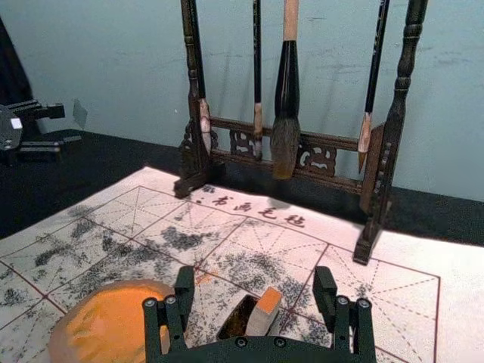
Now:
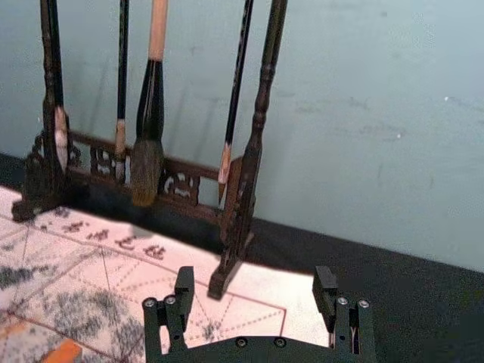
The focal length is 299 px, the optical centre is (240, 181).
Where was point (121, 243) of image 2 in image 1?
[264, 213]
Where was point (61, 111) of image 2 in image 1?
[204, 102]
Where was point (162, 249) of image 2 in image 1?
[302, 218]
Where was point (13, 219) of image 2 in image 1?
[175, 196]
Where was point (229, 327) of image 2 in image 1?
[381, 290]
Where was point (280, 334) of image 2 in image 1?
[438, 298]
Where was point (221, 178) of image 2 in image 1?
[361, 148]
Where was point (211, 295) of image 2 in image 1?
[357, 260]
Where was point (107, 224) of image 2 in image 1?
[247, 198]
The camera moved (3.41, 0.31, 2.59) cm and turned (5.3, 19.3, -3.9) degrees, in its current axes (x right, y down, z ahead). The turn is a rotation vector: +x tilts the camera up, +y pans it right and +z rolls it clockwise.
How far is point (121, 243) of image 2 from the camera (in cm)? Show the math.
In image 1: (264, 213)
Lens distortion: small
With the camera's turn undone = (264, 213) rotated by (-5.3, -19.3, 3.9) degrees = (158, 241)
Parallax in x = 158 − 121 = 37 px
Pixels from centre = 158 − 240 = -82 px
Depth = (focal length × move right − pixels from centre × move ahead) / parallax = (299 × 3.41 − (-82) × 2.59) / 37 = (1019.59 − (-212.38)) / 37 = 1231.97 / 37 = 33.3 cm
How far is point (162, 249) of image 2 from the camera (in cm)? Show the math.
In image 1: (302, 218)
Lens distortion: small
With the camera's turn undone = (302, 218) rotated by (-5.3, -19.3, 3.9) degrees = (197, 247)
Parallax in x = 197 − 162 = 35 px
Pixels from centre = 197 − 240 = -43 px
Depth = (focal length × move right − pixels from centre × move ahead) / parallax = (299 × 3.41 − (-43) × 2.59) / 35 = (1019.59 − (-111.37)) / 35 = 1130.96 / 35 = 32.3 cm
